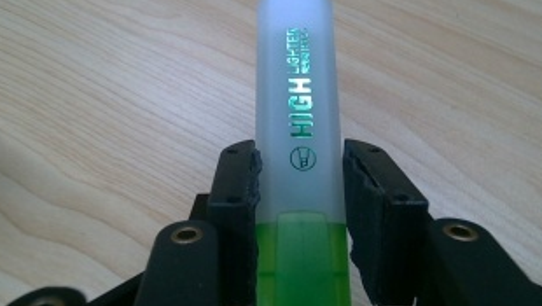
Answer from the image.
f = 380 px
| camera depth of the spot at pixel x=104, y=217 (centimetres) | 15.8 |
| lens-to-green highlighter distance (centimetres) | 8.7 |
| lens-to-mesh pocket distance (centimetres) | no mesh pocket in this image |
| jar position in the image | not in this picture |
